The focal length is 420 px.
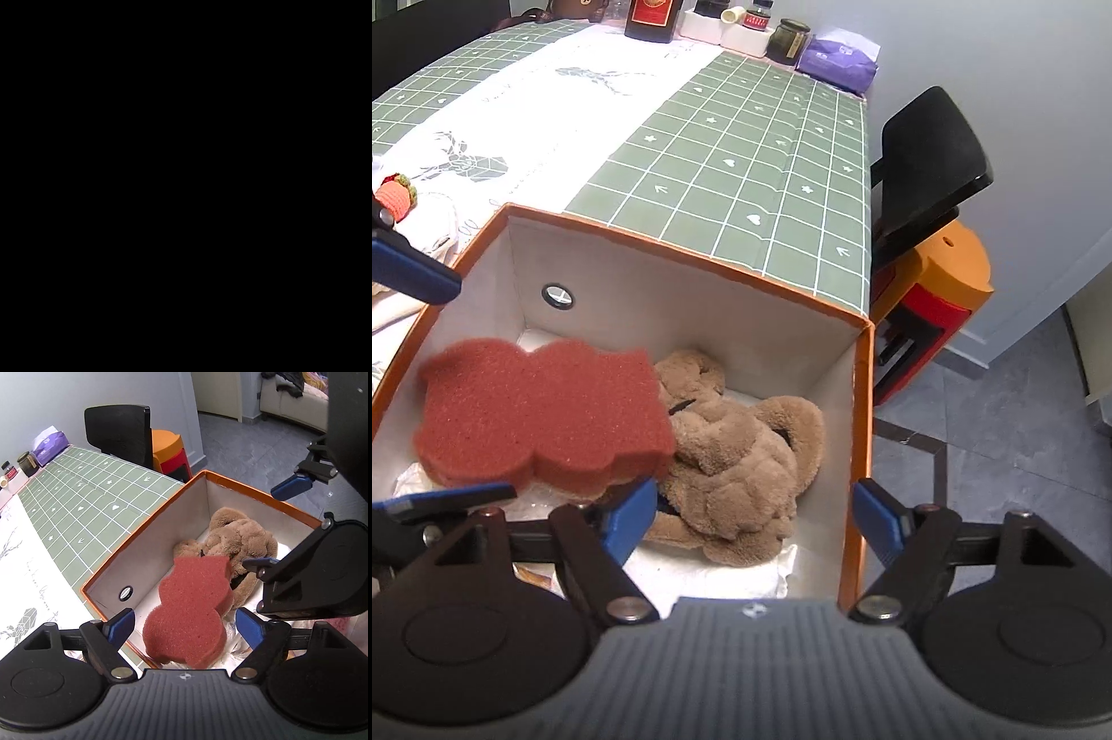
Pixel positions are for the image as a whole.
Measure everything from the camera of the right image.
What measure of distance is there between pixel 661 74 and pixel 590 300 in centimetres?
51.8

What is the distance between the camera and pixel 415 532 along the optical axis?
7.3 centimetres

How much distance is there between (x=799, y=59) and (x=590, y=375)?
82.7cm

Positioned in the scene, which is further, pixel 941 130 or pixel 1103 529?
pixel 1103 529

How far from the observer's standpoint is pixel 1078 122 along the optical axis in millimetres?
643

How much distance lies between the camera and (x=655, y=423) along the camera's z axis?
0.608 ft

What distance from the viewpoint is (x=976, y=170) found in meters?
0.399

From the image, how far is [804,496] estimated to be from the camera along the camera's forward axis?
226 millimetres

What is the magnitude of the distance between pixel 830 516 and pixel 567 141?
459 mm

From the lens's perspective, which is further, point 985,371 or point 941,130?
point 985,371

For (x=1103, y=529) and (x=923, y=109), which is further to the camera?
(x=1103, y=529)

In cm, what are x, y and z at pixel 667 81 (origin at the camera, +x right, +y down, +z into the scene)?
(-11.7, -44.0, 53.6)

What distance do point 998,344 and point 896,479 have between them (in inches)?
25.27

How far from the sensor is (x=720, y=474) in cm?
18.8

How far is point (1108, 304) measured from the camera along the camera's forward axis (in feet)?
5.565

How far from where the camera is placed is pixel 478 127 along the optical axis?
38.3cm

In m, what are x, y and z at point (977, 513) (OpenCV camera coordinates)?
(0.788, 0.481, 1.216)
